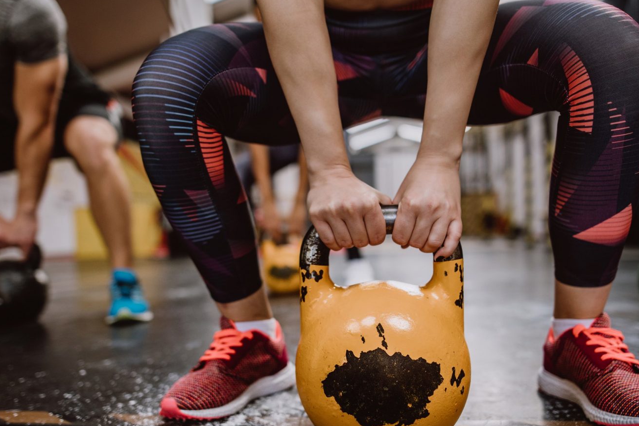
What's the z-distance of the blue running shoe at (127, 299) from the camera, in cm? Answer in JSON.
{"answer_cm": 152.2}
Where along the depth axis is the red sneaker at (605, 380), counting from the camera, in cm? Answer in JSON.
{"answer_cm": 76.6}
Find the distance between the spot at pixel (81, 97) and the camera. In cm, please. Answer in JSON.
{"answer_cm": 159.4}
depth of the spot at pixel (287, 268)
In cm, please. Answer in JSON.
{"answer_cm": 188.0}
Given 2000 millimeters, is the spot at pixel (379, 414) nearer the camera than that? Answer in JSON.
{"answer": true}
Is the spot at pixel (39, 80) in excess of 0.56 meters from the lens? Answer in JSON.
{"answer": true}
